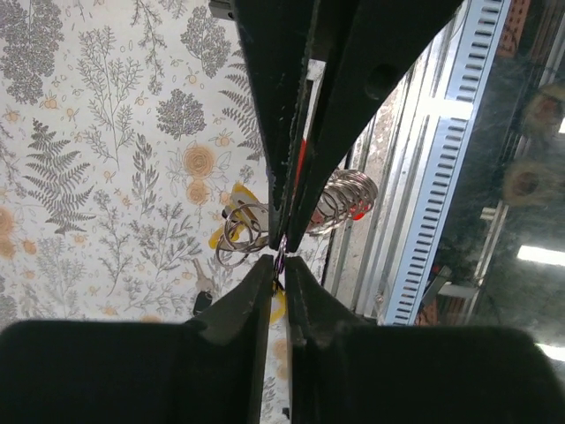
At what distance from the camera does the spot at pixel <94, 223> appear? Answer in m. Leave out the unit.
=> 0.470
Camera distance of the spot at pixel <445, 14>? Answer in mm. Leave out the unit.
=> 68
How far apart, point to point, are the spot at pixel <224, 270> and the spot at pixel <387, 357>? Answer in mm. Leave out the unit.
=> 453
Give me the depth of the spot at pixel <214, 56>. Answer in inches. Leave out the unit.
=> 15.6
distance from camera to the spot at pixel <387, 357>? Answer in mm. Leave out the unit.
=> 32
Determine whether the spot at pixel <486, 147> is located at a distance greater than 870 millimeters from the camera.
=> no
